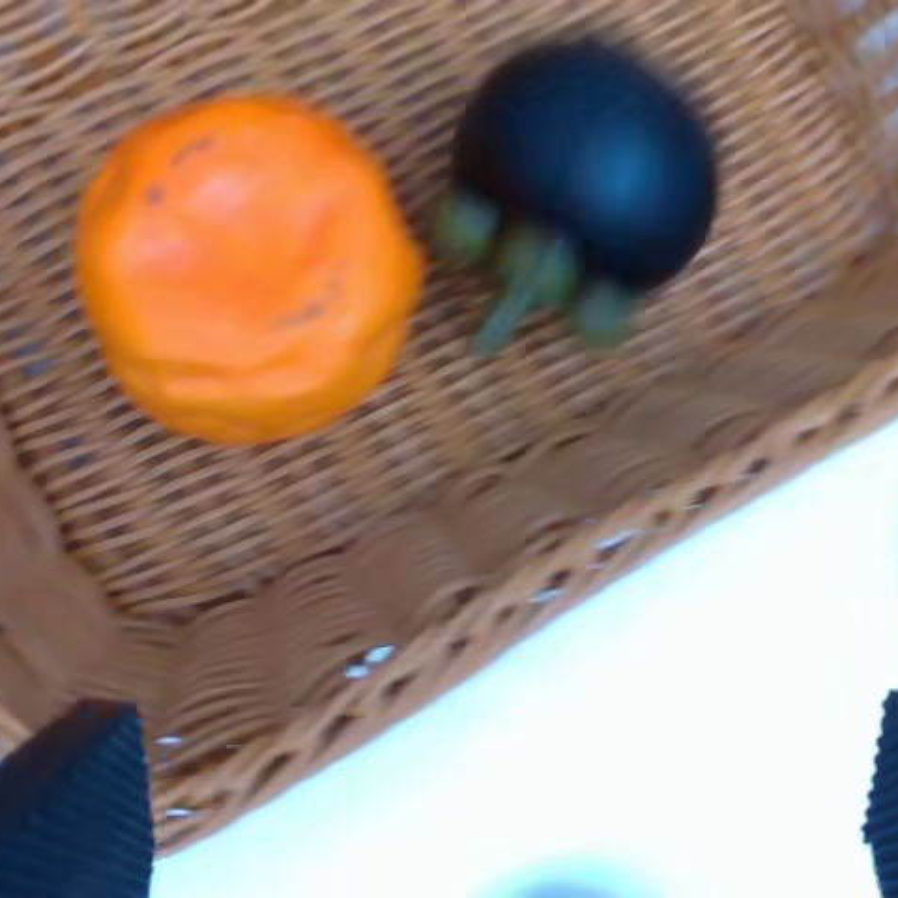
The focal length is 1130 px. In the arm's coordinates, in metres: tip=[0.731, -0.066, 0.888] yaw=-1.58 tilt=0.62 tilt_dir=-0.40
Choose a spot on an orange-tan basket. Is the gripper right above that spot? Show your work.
Orange-tan basket: pixel (285, 593)
Spot straight below the gripper: (349, 691)
Offset right in the picture ≈ -0.008 m
Offset up in the picture ≈ 0.021 m
Picture right, in the arm's axes = (cos(yaw), sin(yaw)) = (cos(-1.58), sin(-1.58)) = (-0.009, -1.000)
Picture up, in the arm's axes = (-sin(yaw), cos(yaw)) = (1.000, -0.009)
Move = offset right · picture right + offset up · picture up = -0.008 · (-0.009, -1.000) + 0.021 · (1.000, -0.009) = (0.021, 0.008) m
New position = tip + move = (0.731, -0.066) + (0.021, 0.008) = (0.752, -0.058) m
Length of the move = √(0.021² + 0.008²) = 0.022 m
Lined up (within 0.02 m)? 0.022 ≥ 0.02, so no
